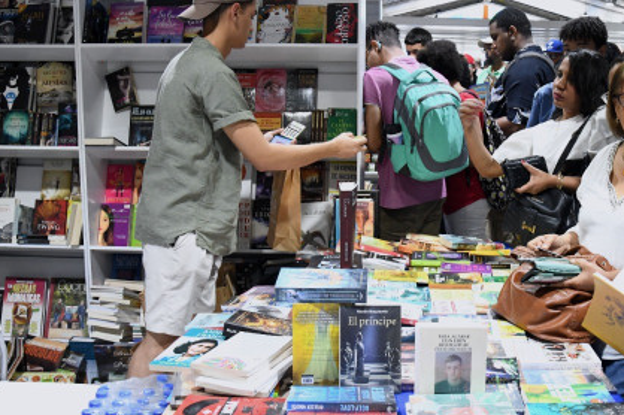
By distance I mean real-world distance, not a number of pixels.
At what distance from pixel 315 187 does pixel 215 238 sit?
1.34m

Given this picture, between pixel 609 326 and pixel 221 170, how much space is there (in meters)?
1.92

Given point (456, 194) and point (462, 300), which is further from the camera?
point (456, 194)

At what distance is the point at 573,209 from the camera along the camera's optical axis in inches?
122

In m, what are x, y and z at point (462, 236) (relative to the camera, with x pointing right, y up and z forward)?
(0.75, -0.14, 3.51)

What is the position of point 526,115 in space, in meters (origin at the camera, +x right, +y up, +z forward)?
(1.31, 0.56, 4.29)

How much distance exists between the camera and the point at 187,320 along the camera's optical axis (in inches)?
112

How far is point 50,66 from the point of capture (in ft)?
14.5

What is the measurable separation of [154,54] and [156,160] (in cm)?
151

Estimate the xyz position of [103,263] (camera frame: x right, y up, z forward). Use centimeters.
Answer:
(-119, -33, 436)

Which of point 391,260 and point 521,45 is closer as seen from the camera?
point 391,260

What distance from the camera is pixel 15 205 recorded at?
4414 mm

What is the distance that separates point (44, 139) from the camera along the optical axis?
4.31m

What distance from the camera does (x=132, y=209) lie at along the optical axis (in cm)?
426

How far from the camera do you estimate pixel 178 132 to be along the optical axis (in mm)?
2767

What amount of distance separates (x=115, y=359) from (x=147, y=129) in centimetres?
130

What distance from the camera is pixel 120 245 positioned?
13.9 ft

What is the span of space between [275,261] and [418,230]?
0.89 meters

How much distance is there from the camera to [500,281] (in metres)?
2.53

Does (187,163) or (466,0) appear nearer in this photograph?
(187,163)

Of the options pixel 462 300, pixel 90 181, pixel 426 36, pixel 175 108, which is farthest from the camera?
pixel 426 36

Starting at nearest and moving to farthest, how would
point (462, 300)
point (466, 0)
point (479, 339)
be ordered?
point (479, 339) < point (462, 300) < point (466, 0)

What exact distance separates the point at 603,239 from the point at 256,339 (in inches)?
47.8
